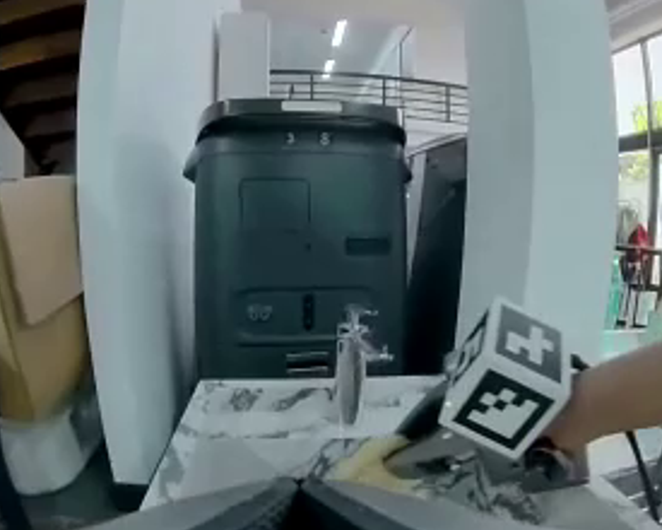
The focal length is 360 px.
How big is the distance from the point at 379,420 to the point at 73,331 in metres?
0.671

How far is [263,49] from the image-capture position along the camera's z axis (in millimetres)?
1824

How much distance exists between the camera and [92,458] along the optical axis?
93.3 centimetres

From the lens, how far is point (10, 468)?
72.0 centimetres

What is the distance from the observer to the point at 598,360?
0.636 meters

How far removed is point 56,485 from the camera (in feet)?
2.533

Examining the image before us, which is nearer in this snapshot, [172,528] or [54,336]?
[172,528]

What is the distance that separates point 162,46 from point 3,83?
1866 millimetres

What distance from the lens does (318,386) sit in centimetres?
53.2

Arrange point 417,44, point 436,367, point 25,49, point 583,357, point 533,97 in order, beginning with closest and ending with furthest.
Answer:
point 533,97 < point 583,357 < point 436,367 < point 25,49 < point 417,44

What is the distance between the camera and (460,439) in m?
0.259

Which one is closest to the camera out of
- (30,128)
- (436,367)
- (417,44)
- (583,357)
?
(583,357)

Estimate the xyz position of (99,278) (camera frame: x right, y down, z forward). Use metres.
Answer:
(-0.507, 0.020, 0.708)

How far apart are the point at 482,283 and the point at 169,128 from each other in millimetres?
1000

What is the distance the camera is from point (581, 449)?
0.242 m

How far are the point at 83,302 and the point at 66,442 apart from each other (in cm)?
51.3

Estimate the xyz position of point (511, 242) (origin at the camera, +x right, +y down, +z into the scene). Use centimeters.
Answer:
(33.1, -4.6, 63.8)

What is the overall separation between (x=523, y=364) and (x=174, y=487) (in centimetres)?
30.8

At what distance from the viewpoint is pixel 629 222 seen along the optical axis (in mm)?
5034

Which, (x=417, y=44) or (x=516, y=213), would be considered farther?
(x=417, y=44)

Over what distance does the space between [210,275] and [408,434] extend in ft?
2.109

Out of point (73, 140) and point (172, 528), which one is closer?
point (172, 528)

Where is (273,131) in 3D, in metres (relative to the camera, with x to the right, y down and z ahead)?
(-0.130, -0.310, 0.814)
